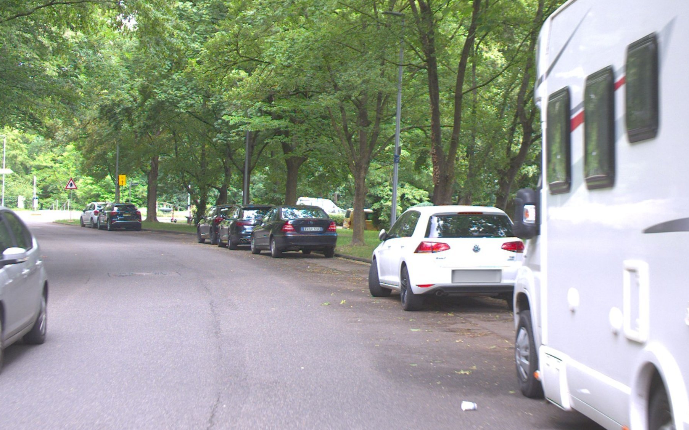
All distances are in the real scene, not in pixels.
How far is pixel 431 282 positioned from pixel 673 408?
11.5 m

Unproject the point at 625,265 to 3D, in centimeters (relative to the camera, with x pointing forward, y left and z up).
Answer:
(678, -146, -26)

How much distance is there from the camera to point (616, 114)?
725cm

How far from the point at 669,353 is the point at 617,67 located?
1721 mm

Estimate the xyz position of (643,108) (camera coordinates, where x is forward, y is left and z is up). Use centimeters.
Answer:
(639, -146, 52)

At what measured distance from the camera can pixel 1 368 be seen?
37.0ft

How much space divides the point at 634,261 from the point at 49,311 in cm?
799

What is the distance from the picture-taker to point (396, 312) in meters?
18.1

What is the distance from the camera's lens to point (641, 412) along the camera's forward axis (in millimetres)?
6329

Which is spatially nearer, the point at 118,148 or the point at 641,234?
the point at 641,234

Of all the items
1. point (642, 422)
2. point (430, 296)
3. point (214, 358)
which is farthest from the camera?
point (430, 296)

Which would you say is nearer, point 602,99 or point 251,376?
point 602,99

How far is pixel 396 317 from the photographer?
17079 mm

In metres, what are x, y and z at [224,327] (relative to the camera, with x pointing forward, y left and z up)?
(15.62, 1.43, -1.34)

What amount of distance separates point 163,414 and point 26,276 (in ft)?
10.4

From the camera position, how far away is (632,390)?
21.9 ft

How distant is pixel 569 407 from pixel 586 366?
1.74ft

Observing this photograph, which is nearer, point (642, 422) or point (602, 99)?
point (642, 422)

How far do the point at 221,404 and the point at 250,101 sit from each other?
31341 millimetres

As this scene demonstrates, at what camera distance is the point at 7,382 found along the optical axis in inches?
429

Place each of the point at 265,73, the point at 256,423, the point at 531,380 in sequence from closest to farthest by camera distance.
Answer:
the point at 256,423 < the point at 531,380 < the point at 265,73

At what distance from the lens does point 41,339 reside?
1420cm

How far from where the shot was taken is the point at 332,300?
1990cm
